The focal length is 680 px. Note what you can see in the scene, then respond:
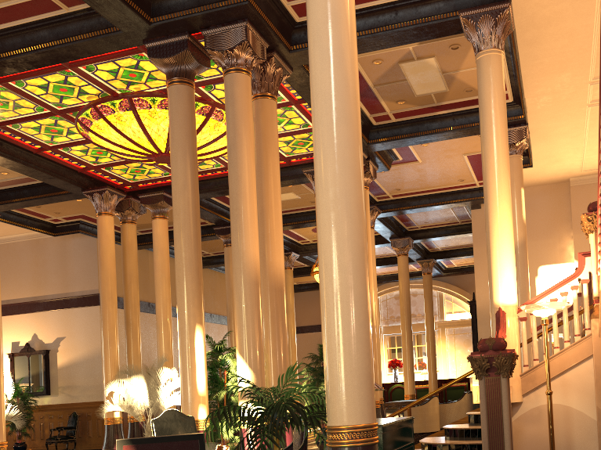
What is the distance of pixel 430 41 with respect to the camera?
1058 cm

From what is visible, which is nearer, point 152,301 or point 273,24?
point 273,24

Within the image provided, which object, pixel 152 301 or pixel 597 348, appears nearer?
pixel 597 348

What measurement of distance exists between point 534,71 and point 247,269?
631 centimetres

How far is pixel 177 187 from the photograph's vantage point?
9.44 m

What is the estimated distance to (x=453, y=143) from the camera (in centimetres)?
1470

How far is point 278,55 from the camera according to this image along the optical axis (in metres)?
10.2

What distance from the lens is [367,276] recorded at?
4.81 metres

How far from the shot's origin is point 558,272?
17.5 m

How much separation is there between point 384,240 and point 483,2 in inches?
536

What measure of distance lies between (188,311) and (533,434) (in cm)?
473

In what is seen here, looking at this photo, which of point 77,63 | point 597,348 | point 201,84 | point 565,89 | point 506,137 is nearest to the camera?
point 597,348

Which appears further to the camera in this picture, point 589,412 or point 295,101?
point 295,101

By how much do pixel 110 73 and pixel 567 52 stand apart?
7079mm

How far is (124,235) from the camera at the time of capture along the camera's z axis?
53.9 ft

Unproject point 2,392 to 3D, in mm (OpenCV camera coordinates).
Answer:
(-2477, 1412, 5859)

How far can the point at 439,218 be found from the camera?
20817 millimetres

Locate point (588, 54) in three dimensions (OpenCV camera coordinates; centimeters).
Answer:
(459, -272, 1133)

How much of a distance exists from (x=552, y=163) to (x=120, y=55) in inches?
408

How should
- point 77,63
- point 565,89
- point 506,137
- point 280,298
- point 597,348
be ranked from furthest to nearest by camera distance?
point 565,89 > point 77,63 > point 280,298 > point 506,137 > point 597,348

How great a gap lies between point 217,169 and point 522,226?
674cm

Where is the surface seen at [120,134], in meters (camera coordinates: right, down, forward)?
(-3.03, -1.45, 12.51)

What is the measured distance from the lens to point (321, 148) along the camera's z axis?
4.98 metres
